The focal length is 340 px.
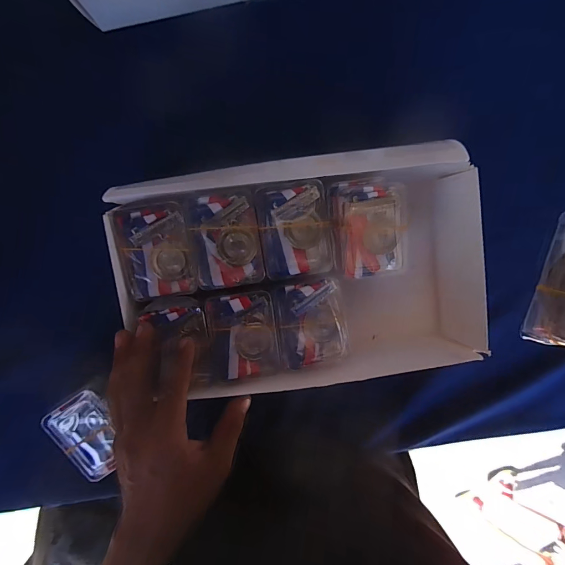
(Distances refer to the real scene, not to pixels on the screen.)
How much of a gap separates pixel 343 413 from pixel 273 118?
37.9 centimetres

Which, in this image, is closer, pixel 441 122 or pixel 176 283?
pixel 176 283

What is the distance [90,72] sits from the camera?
531mm

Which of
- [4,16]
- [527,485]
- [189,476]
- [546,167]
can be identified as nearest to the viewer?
[189,476]

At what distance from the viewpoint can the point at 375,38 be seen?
14.21 inches

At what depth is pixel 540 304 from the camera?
202 millimetres

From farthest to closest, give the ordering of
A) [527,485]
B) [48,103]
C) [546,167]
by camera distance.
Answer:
[527,485] → [48,103] → [546,167]

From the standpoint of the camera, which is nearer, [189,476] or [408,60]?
[189,476]

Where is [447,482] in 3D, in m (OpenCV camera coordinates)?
(0.775, 0.936, 1.575)

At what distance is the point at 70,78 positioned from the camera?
0.506 meters

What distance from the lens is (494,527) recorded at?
144.5cm

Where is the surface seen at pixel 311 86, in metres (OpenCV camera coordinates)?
(0.033, -0.230, 0.394)

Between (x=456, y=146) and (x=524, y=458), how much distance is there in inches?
66.27

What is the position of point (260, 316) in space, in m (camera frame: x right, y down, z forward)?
(-0.019, 0.030, 0.295)

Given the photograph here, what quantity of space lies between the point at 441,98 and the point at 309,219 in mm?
230

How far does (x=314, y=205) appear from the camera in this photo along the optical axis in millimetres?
282

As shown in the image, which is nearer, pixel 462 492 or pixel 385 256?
pixel 385 256

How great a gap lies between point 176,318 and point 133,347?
1.55 inches

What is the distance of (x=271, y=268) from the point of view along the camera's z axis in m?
0.284

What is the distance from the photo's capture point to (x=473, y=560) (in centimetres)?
148.4

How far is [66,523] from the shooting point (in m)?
0.508

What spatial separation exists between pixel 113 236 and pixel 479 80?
1.295 feet
